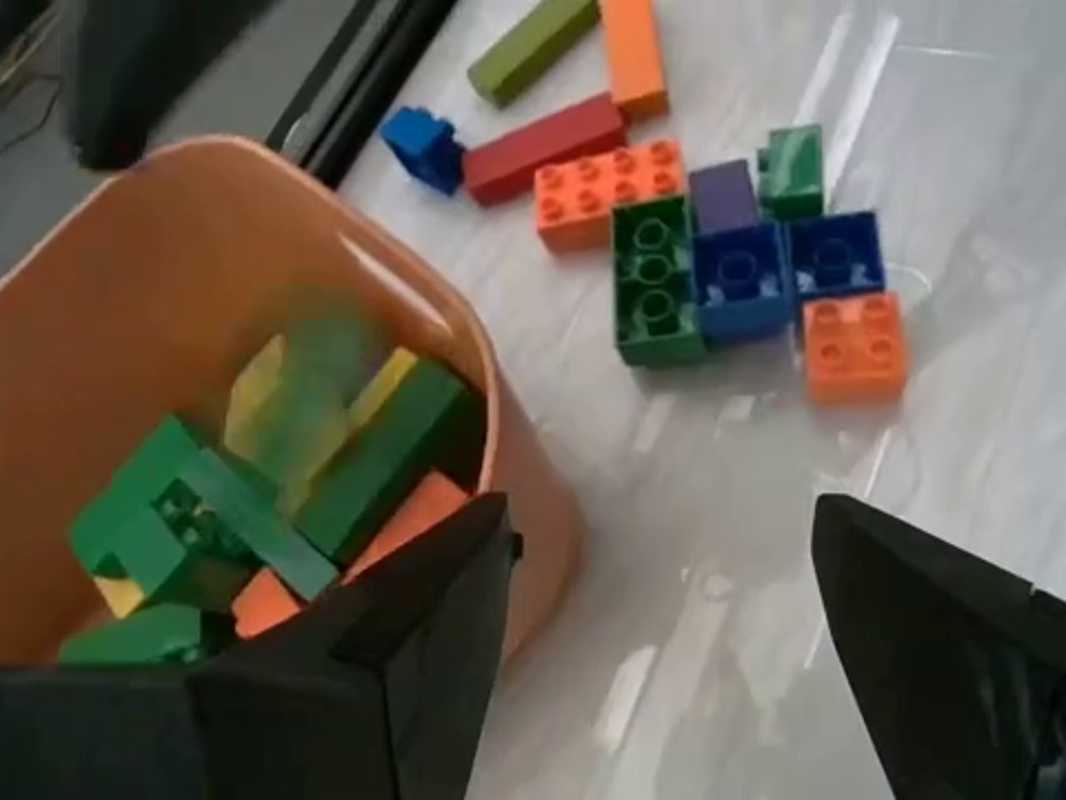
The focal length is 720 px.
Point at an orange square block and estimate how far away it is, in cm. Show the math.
Location: (625, 176)
Endpoints: (539, 215), (685, 179)
Span in pixels = √((685 - 539)² + (215 - 179)²) = 150 px
True span ≈ 6.2 cm
Depth = focal length · true span / span in pixels = 720 · 6.2 / 150 = 29.8 cm
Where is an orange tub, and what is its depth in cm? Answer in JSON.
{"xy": [121, 325], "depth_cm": 24.8}
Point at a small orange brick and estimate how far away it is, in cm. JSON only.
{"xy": [265, 603], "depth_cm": 23.8}
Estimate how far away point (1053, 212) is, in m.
0.262
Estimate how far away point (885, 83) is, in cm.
30.4
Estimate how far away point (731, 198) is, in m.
0.286
